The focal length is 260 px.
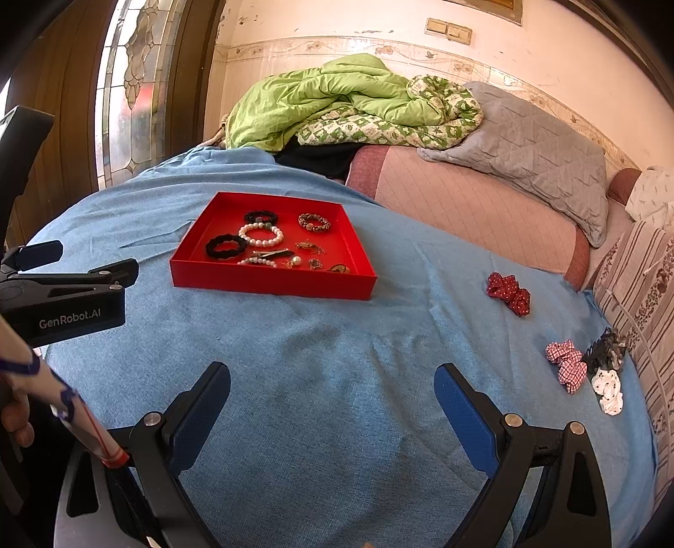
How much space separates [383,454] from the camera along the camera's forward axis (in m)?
0.150

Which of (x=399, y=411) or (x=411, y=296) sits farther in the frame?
(x=411, y=296)

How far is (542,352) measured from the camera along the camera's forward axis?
28.8cm

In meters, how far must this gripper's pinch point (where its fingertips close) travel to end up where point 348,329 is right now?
0.138

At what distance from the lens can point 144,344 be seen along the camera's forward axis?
18.9 centimetres

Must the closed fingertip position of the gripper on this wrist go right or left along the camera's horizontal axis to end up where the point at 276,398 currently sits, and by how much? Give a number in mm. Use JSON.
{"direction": "left", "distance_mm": 44}

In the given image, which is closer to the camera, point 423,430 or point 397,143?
point 423,430

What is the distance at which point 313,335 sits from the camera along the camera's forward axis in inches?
9.80

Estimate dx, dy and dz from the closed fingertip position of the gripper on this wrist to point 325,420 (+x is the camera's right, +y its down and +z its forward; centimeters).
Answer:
(-0.6, 6.1, 4.7)

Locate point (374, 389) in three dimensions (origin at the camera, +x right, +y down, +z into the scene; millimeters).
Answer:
(34, 81, 199)

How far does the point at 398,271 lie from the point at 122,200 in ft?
1.877

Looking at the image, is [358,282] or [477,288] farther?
[477,288]

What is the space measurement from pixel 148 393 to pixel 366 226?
457mm

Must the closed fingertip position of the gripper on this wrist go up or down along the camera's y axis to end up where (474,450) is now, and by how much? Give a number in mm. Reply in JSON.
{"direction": "down", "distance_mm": 17}

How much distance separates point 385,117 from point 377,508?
0.801 meters

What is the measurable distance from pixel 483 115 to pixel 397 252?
0.534 metres

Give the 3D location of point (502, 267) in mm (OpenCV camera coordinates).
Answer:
(392, -54, 500)

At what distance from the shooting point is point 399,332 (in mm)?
279

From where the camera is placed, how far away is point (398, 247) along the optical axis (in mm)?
455

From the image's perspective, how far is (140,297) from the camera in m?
0.229

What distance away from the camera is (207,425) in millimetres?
78

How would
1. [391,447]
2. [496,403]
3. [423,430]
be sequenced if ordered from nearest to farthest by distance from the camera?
1. [391,447]
2. [423,430]
3. [496,403]

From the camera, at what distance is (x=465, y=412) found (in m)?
0.076

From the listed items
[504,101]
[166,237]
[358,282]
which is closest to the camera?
[358,282]

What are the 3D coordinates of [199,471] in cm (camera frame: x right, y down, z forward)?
(-9.0, 12.1, 12.4)

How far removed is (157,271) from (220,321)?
4.98 inches

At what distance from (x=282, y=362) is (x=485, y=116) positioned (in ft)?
2.567
